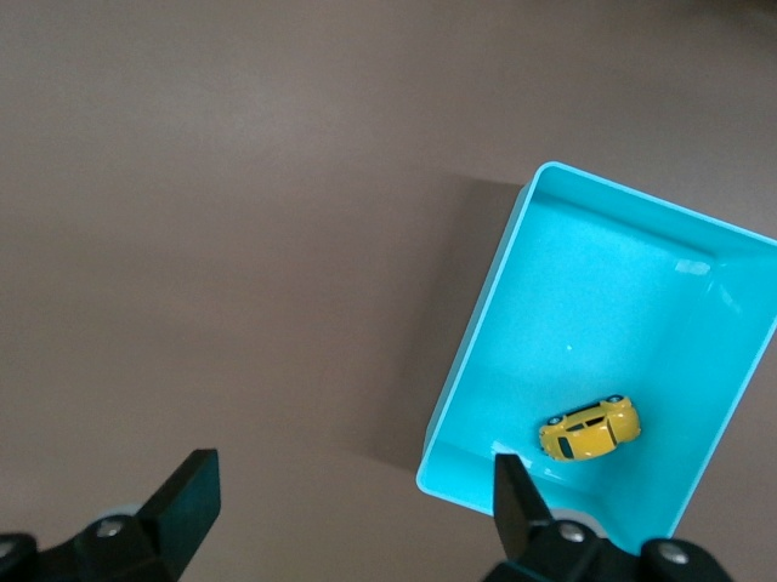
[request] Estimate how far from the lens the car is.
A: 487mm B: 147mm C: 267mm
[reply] A
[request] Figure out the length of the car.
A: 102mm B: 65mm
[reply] A
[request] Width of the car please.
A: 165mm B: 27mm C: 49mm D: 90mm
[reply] C
